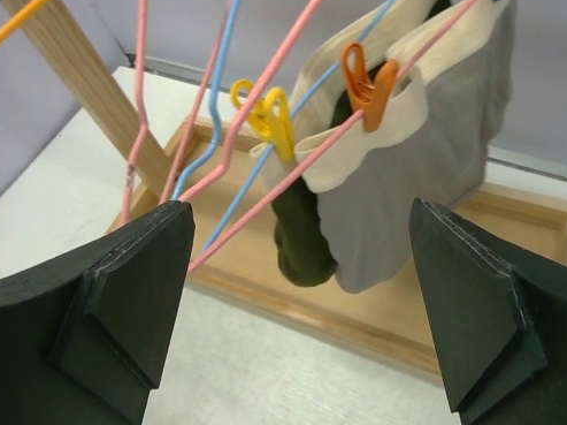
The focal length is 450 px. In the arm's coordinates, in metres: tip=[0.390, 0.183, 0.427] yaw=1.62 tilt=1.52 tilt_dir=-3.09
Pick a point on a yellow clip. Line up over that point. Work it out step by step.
Yellow clip: at (274, 128)
Going straight down, the gripper lands at: (361, 402)
Error right in the image ≈ -0.023 m
Error up in the image ≈ 0.089 m
Image right, in the arm's axes = (cos(yaw), sin(yaw)) = (cos(1.62), sin(1.62)) = (-0.049, 0.999)
Image up, in the arm's axes = (-sin(yaw), cos(yaw)) = (-0.999, -0.049)
Move = error right × image right + error up × image up = -0.023 × (-0.049, 0.999) + 0.089 × (-0.999, -0.049) = (-0.088, -0.027) m
Goal = tip + move = (0.390, 0.183) + (-0.088, -0.027) = (0.302, 0.156) m
Distance to move = √((-0.088)² + (-0.027)²) = 0.092 m
Already lined up (within 0.02 m)? 0.092 ≥ 0.02, so no
